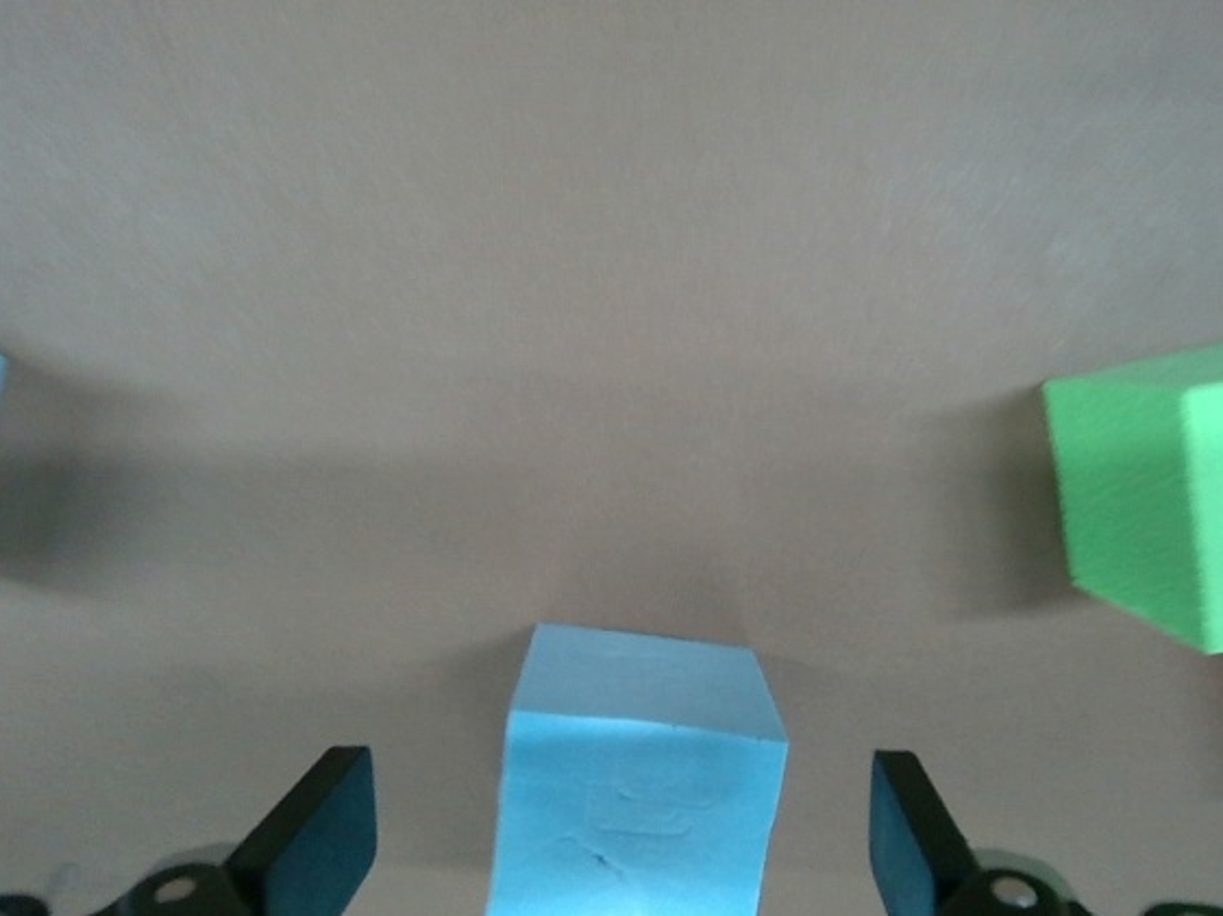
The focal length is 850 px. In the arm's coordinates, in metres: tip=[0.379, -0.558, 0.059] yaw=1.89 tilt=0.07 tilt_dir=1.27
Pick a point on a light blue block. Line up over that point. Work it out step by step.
Light blue block: pixel (647, 747)
Spot straight below the gripper: (622, 778)
Offset right in the picture ≈ 0.005 m
Offset up in the picture ≈ 0.007 m
Picture right, in the arm's axes = (cos(yaw), sin(yaw)) = (cos(1.89), sin(1.89)) = (-0.314, 0.949)
Picture up, in the arm's axes = (-sin(yaw), cos(yaw)) = (-0.949, -0.314)
Move = offset right × picture right + offset up × picture up = 0.005 × (-0.314, 0.949) + 0.007 × (-0.949, -0.314) = (-0.008, 0.003) m
Goal = tip + move = (0.379, -0.558) + (-0.008, 0.003) = (0.371, -0.555) m
Distance to move = √((-0.008)² + 0.003²) = 0.009 m
Lined up already (within 0.02 m)? 0.009 < 0.02, so yes
